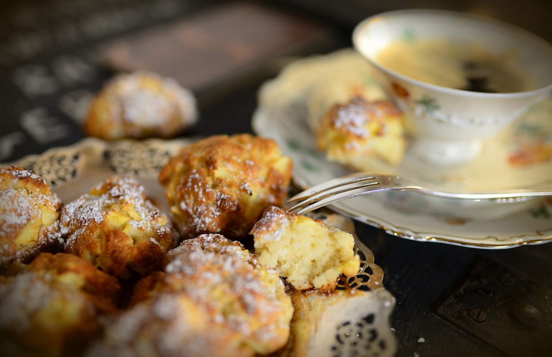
Q: Okay, how far behind the scone crumb at pixel [303, 249] does the spot at [457, 175] sit?
A: 9.4cm
Q: Could you estimate how far the golden brown scone at pixel [225, 183] is from the camera?
A: 23.7cm
Q: Which is farther away in this picture, the spot at [214, 306] or the spot at [443, 253]?
A: The spot at [443, 253]
Q: I'm wondering how far the fork tines at pixel [331, 191] is from the scone crumb at pixel [303, 249].
A: 3.6cm
